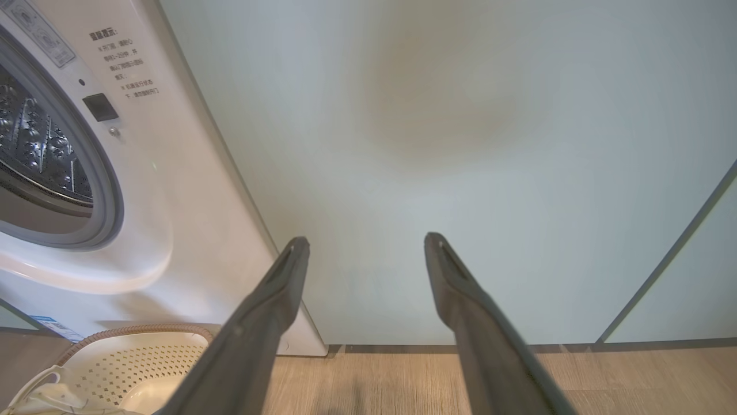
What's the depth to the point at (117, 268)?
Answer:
roughly 39.0 cm
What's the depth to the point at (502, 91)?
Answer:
roughly 18.8 cm
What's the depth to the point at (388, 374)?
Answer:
roughly 48.9 cm
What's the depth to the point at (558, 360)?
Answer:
roughly 47.4 cm
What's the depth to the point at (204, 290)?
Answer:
roughly 37.5 cm
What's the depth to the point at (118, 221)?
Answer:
roughly 32.8 cm
